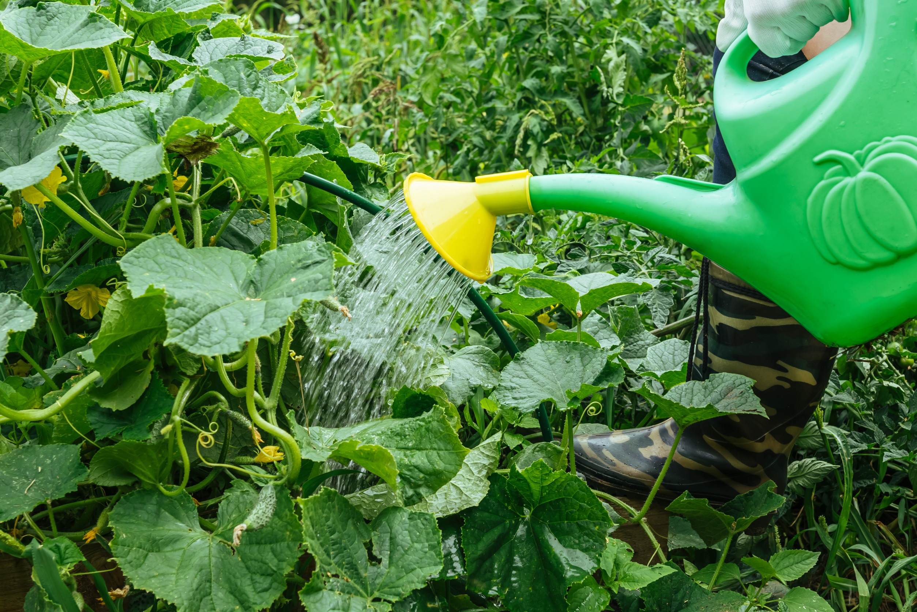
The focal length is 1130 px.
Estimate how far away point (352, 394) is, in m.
1.10
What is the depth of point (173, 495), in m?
0.94
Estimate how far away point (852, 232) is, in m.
0.90
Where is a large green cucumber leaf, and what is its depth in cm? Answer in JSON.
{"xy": [226, 289], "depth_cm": 85.2}
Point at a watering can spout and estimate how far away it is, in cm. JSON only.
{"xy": [597, 195], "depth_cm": 99.4}
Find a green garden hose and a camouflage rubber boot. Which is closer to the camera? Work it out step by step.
Green garden hose: pixel (471, 290), depth ≈ 104.3 cm
Camouflage rubber boot: pixel (724, 438), depth ≈ 122.9 cm
Compare the depths: 104.3 < 122.9
Closer to the camera: green garden hose
